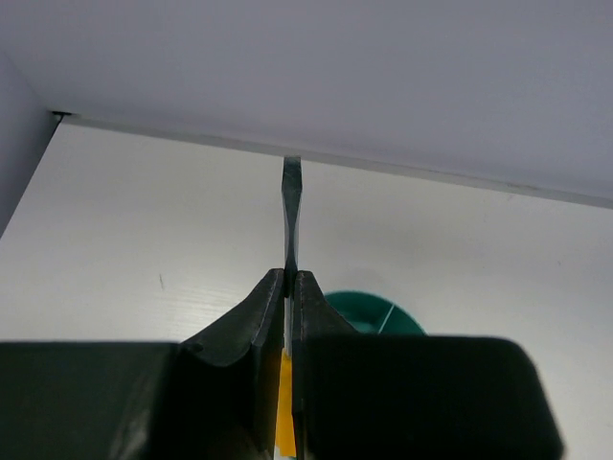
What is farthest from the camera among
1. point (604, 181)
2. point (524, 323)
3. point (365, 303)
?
point (604, 181)

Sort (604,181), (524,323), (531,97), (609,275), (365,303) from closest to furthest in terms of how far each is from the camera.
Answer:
(365,303) < (531,97) < (524,323) < (609,275) < (604,181)

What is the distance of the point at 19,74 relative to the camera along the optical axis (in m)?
0.452

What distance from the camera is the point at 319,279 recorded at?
0.431m

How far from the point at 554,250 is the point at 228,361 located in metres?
0.519

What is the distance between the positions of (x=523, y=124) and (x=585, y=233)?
180 millimetres

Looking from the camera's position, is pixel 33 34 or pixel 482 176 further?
pixel 482 176

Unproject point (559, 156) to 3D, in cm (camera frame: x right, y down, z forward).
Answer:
(31.7, -9.8, 45.6)

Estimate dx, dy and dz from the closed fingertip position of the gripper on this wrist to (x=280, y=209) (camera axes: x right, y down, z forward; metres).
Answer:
(-0.022, -0.050, 0.317)

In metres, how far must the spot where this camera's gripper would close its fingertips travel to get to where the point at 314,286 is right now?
0.027

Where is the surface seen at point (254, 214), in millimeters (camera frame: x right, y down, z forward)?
(-59, -27, 461)

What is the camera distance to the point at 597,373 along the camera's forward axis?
1.329ft

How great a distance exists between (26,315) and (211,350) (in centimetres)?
42.9

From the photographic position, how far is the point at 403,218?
47.2 cm

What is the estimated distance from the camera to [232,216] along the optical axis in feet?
1.503

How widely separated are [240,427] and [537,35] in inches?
15.59

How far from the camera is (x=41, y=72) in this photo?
1.459 ft

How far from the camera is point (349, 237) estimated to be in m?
0.456

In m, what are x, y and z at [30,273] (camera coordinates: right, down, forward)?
(-0.303, 0.042, 0.412)

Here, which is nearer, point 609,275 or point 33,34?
point 33,34

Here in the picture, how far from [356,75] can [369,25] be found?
5.7 cm

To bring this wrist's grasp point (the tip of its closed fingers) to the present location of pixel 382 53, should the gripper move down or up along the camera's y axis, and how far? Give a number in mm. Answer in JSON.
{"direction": "up", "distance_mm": 195}

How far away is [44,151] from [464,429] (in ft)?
1.916

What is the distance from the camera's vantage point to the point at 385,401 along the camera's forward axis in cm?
3.0

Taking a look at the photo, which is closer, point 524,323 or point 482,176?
point 524,323

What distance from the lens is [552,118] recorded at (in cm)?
40.4

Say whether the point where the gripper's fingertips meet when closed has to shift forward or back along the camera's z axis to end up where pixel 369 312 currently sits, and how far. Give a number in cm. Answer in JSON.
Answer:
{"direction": "forward", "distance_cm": 18.7}
